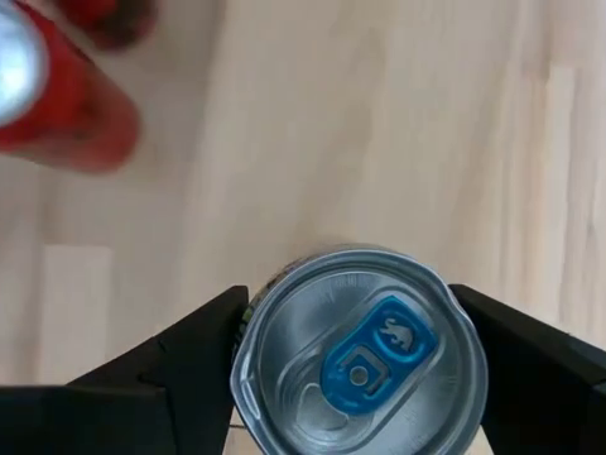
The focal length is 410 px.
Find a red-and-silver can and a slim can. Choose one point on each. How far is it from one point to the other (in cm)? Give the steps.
Red-and-silver can: pixel (11, 90), depth ≈ 16.0 cm
Slim can: pixel (360, 373), depth ≈ 7.7 cm
Offset across the image ≈ 15.2 cm
Depth offset = 16.0 - 7.7 = 8.3 cm
Distance = √(offset across the image² + depth offset²) = √(15.2² + 8.3²) = 17.3 cm
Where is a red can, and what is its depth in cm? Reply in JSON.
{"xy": [116, 20], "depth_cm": 27.7}
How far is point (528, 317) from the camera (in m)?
0.08
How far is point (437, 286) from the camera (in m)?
0.08
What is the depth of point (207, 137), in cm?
24.7
